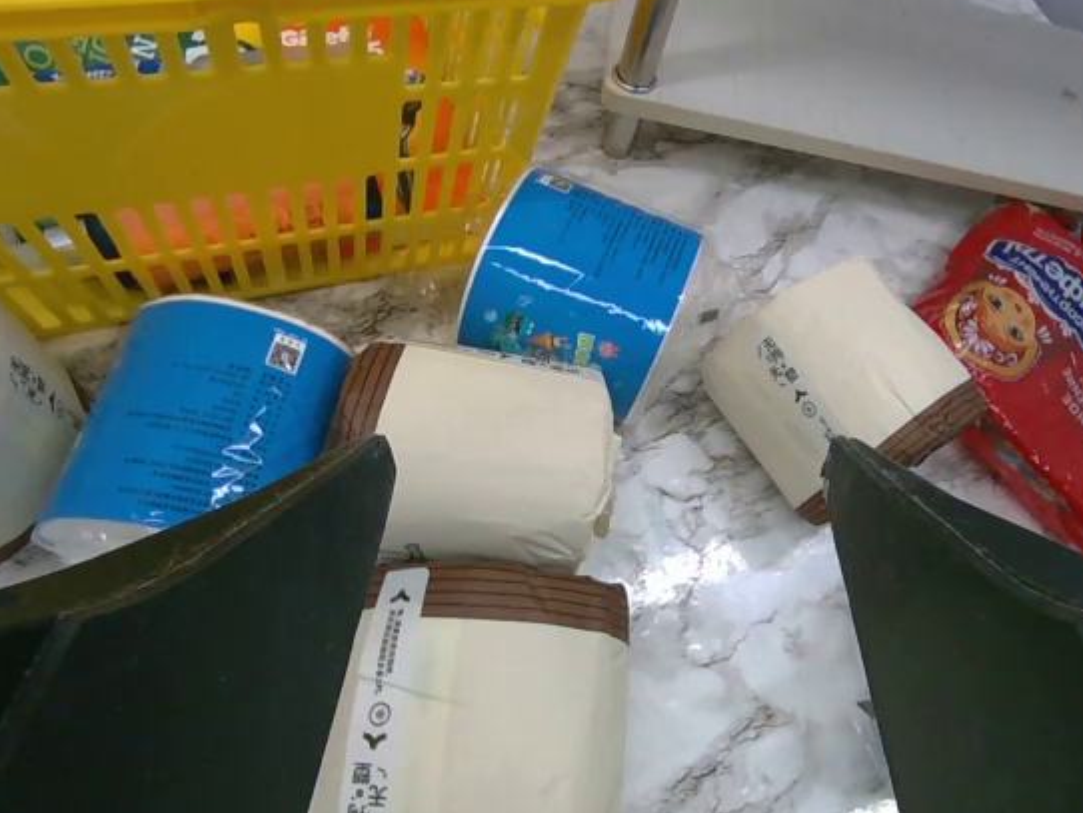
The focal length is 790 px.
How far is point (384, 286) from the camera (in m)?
0.47
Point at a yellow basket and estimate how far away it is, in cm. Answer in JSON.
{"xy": [276, 80], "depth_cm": 29.9}
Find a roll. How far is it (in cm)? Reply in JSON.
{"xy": [836, 360], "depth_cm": 39.6}
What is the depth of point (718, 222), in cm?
55.8
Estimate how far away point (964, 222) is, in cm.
61.6
